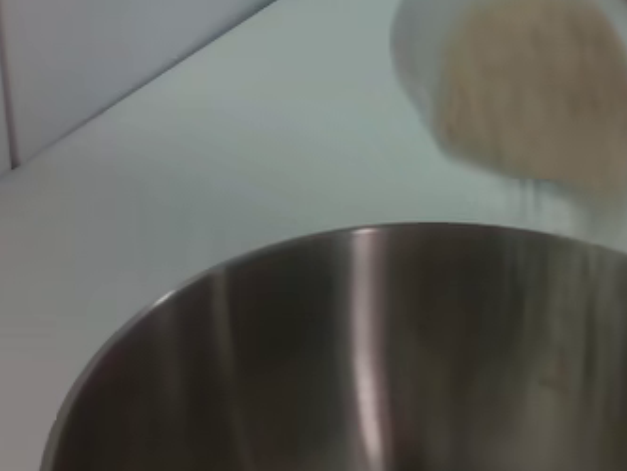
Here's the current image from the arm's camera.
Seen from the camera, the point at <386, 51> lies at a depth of 737 millimetres.
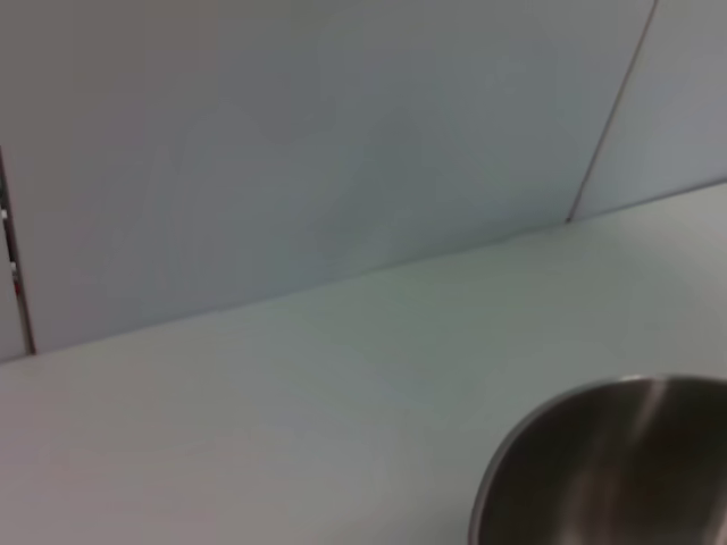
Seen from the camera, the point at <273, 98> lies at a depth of 346 millimetres.
